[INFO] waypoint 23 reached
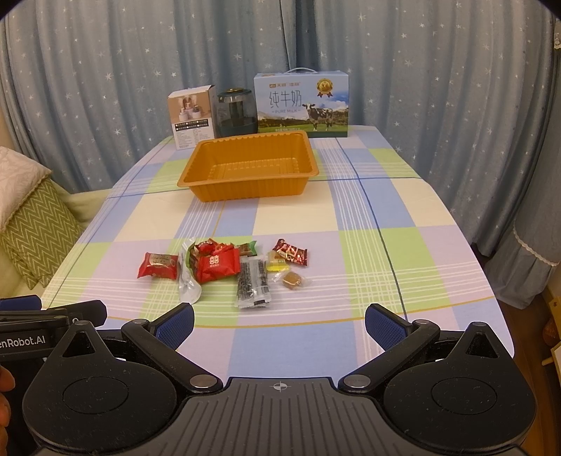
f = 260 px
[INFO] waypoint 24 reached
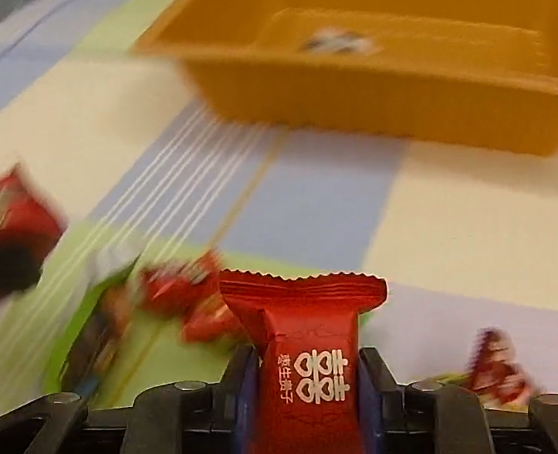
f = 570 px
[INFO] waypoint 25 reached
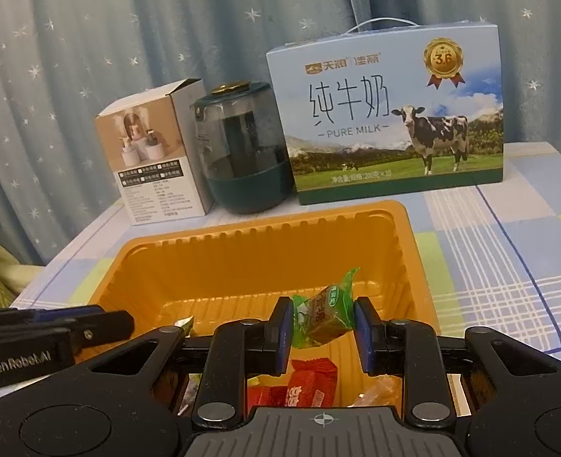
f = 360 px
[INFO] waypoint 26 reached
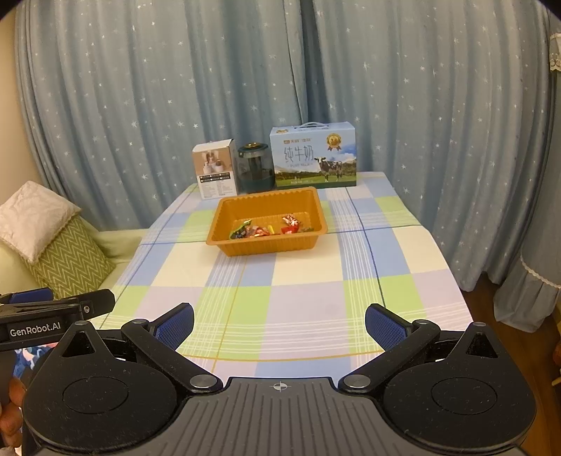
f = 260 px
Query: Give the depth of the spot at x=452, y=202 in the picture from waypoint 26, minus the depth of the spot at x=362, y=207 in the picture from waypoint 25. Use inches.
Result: 32.5 inches
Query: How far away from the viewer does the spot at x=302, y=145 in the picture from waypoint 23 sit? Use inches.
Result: 22.7 inches
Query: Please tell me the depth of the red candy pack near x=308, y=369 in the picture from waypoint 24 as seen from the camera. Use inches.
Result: 5.1 inches
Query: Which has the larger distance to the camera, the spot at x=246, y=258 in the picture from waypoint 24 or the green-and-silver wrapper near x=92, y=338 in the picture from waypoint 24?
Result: The spot at x=246, y=258 in the picture from waypoint 24
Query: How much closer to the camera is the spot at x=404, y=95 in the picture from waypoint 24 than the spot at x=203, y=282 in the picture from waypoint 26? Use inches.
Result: 10.8 inches
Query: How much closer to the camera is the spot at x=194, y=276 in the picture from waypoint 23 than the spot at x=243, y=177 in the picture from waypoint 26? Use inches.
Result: 20.3 inches
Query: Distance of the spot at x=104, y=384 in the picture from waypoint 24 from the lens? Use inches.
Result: 8.7 inches
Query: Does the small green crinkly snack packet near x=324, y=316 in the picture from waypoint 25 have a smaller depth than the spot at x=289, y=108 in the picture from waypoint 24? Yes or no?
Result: Yes
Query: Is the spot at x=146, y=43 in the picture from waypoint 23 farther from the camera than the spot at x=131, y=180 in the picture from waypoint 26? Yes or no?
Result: No
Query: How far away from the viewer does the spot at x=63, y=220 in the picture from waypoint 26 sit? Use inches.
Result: 37.2 inches
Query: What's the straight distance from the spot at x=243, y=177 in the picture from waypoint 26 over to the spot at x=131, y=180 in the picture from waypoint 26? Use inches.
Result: 27.8 inches
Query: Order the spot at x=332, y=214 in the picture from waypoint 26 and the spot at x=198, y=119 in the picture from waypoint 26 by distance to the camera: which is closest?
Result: The spot at x=332, y=214 in the picture from waypoint 26
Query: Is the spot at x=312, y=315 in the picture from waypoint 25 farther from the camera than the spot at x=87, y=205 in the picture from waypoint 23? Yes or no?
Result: No
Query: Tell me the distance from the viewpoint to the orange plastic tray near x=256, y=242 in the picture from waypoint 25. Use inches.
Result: 12.6 inches
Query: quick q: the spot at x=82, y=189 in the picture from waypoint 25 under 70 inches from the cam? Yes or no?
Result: Yes
